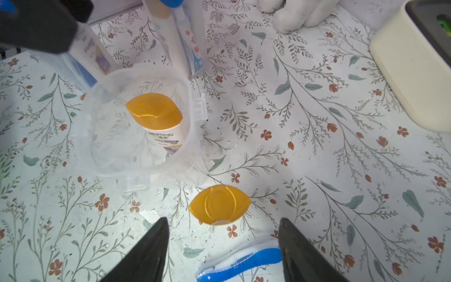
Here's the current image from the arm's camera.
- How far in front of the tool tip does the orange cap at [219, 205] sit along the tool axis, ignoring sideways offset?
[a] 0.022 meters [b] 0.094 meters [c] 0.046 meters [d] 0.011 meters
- d
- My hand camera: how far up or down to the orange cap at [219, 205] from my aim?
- 0.006 meters up.
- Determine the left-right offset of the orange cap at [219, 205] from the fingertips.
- 0.003 meters to the left.
